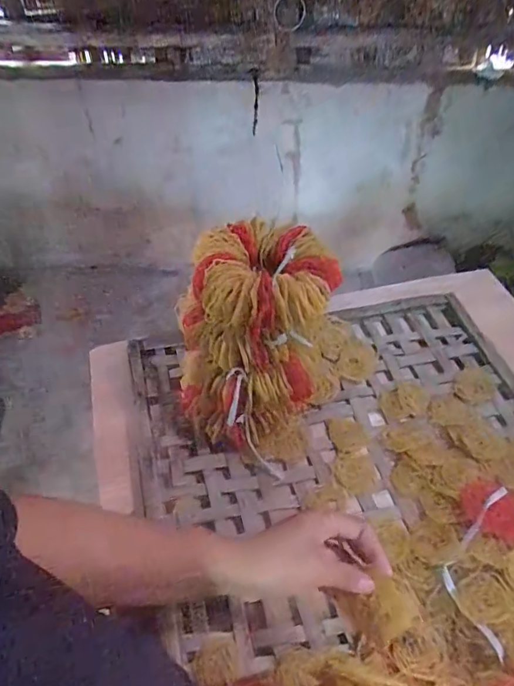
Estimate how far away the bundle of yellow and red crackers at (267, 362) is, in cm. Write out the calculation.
Edges: (294, 224), (246, 459)
True span ≈ 31.7 cm
Span in pixels = √((294 - 246)² + (459 - 224)²) = 240 px
Focal length ≈ 470 px
Depth = focal length · true span / span in pixels = 470 · 31.7 / 240 = 62.1 cm
